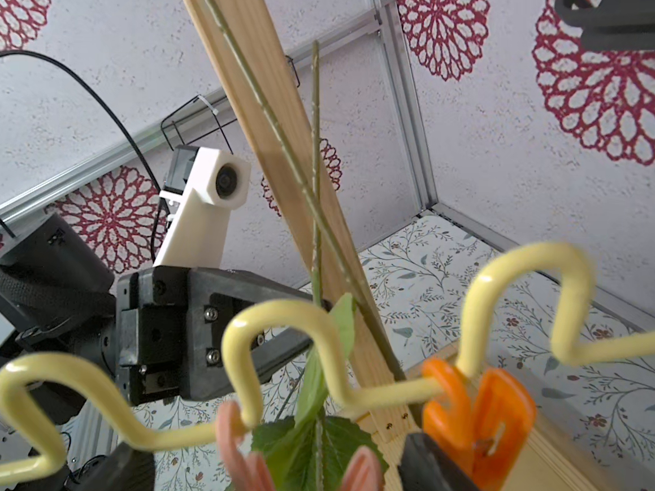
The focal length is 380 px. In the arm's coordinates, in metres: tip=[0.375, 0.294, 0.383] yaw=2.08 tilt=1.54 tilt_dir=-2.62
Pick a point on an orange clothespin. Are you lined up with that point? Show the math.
Orange clothespin: at (478, 425)
Going straight down, the gripper lands at: (281, 460)
Gap right in the picture ≈ 0.047 m
Gap up in the picture ≈ 0.001 m
Picture right, in the arm's axes = (cos(yaw), sin(yaw)) = (cos(2.08), sin(2.08)) = (-0.487, 0.873)
Picture up, in the arm's axes = (-sin(yaw), cos(yaw)) = (-0.873, -0.487)
Move = gap right · picture right + gap up · picture up = 0.047 · (-0.487, 0.873) + 0.001 · (-0.873, -0.487) = (-0.024, 0.041) m
New position = tip + move = (0.375, 0.294) + (-0.024, 0.041) = (0.351, 0.335) m
Length of the move = √((-0.024)² + 0.041²) = 0.048 m
Lined up (within 0.02 m)? 0.048 ≥ 0.02, so no
